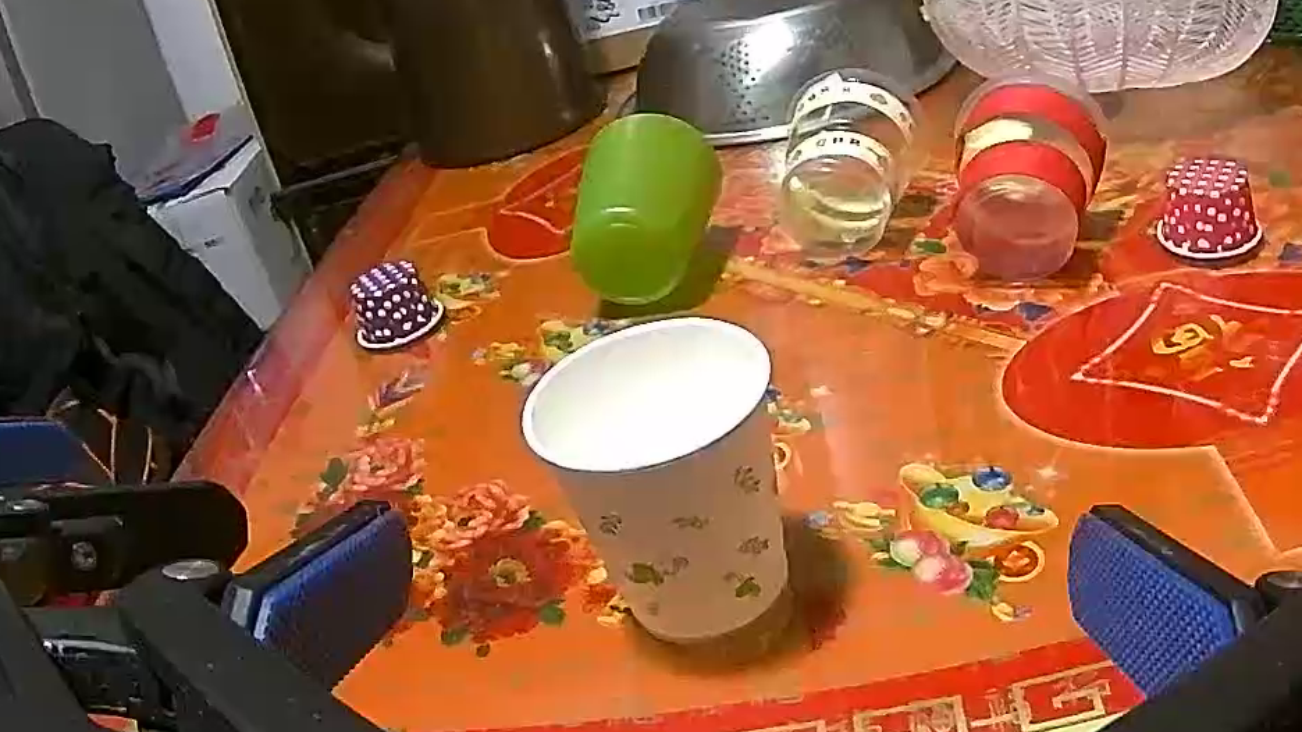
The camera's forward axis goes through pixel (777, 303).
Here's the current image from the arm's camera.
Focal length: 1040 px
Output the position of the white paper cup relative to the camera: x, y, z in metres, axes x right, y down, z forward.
[-0.024, 0.044, 0.277]
